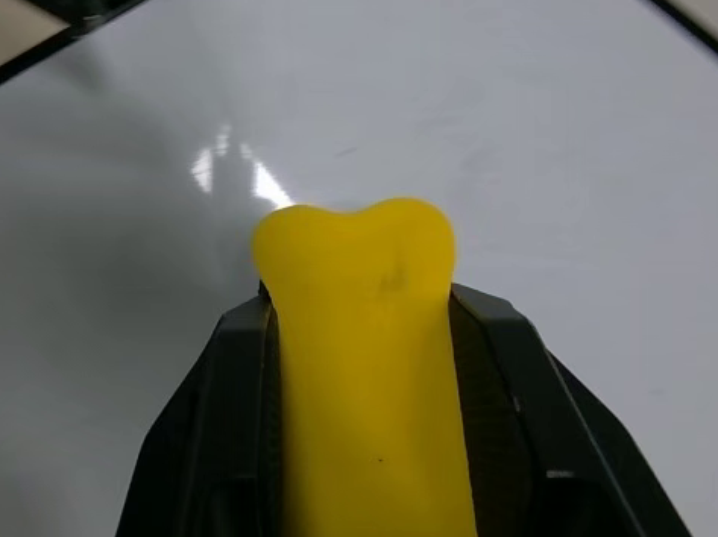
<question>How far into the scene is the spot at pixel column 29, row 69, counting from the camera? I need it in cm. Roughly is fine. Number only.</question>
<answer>13</answer>
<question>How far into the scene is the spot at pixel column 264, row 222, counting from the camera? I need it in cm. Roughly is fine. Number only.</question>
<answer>10</answer>
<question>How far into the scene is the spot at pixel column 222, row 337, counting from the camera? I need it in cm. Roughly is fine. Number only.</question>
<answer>8</answer>
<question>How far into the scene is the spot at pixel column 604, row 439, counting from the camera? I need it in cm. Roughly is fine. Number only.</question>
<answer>7</answer>
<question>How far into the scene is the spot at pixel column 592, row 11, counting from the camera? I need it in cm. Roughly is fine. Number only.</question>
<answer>14</answer>
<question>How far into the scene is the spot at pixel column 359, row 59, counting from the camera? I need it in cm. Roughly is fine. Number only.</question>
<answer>13</answer>
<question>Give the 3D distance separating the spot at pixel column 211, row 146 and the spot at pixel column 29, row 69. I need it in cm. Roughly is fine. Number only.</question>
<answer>5</answer>
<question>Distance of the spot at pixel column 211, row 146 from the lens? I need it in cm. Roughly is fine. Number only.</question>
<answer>13</answer>
